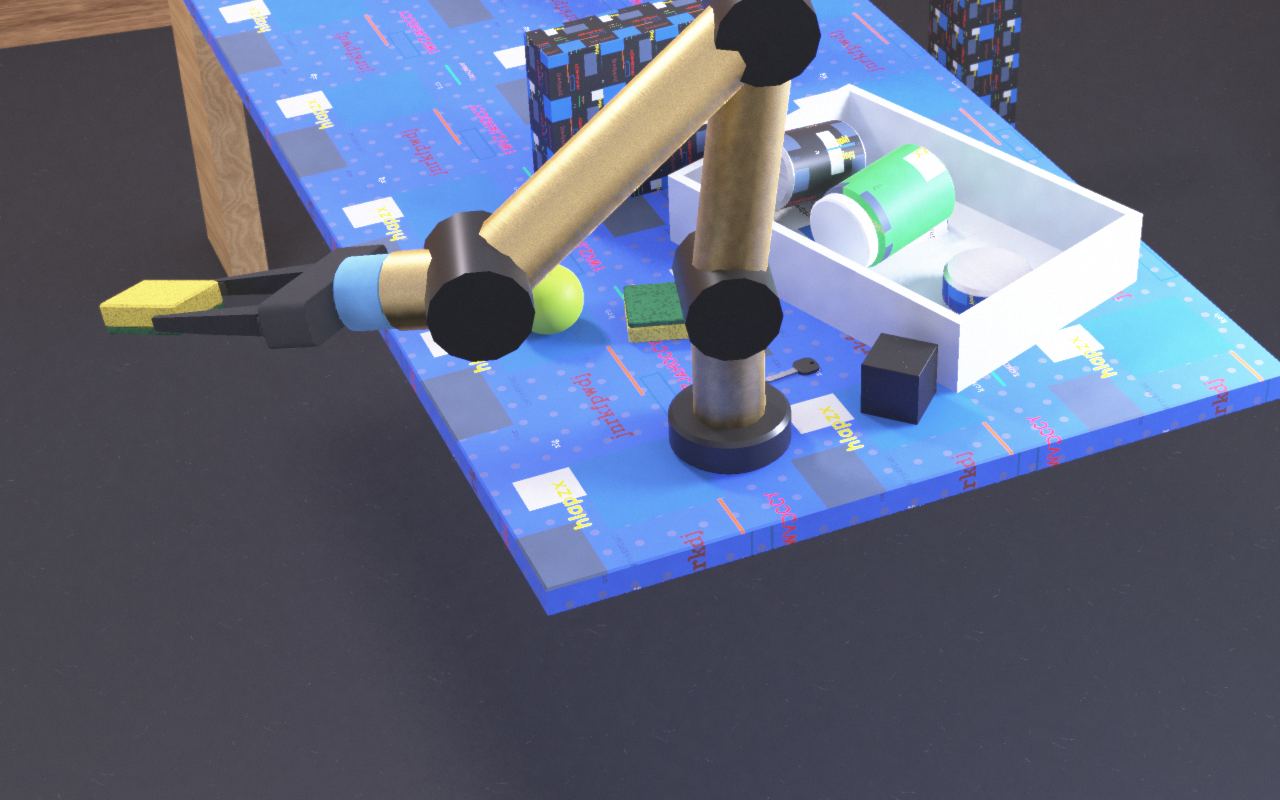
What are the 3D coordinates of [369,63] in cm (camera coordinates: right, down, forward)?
(-31.0, -38.5, 275.4)

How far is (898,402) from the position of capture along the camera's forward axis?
2.14 m

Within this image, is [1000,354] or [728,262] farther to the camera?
[1000,354]

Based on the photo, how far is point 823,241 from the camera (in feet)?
7.59

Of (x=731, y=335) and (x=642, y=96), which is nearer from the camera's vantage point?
(x=642, y=96)

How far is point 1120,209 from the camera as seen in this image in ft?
7.50

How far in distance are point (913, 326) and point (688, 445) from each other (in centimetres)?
25.2

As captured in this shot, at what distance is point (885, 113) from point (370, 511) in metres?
1.24

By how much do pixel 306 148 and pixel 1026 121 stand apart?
198.3cm

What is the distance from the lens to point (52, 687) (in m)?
3.15

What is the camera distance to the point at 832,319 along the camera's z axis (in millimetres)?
2274

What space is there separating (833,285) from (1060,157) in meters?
2.01

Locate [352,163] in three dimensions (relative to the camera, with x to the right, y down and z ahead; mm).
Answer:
(-307, -253, 2569)

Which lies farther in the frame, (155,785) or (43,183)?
(43,183)

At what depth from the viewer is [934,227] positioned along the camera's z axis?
2.34 m

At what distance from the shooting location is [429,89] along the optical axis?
2697 millimetres

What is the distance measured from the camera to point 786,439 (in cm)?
210.9
